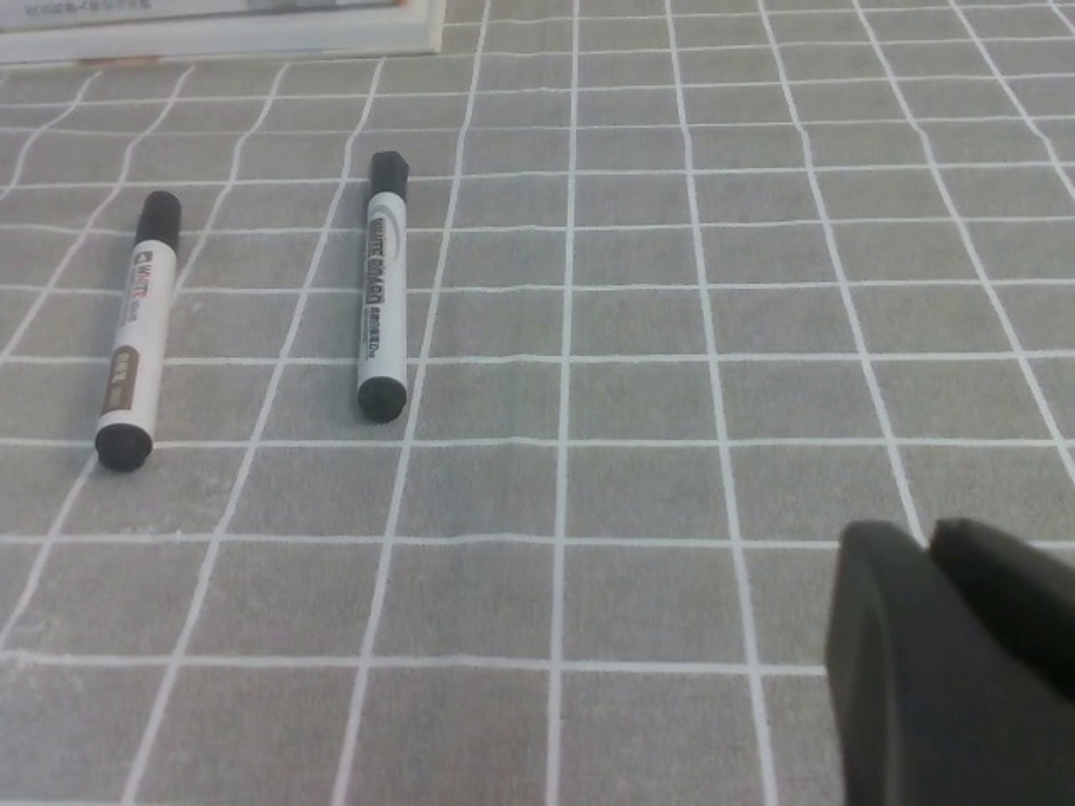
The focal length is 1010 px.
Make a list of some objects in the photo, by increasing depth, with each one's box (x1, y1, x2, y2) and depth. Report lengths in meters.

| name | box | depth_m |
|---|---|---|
| whiteboard marker | [96, 191, 181, 472] | 0.307 |
| whiteboard marker | [358, 151, 408, 423] | 0.318 |
| white box | [0, 0, 445, 64] | 0.528 |

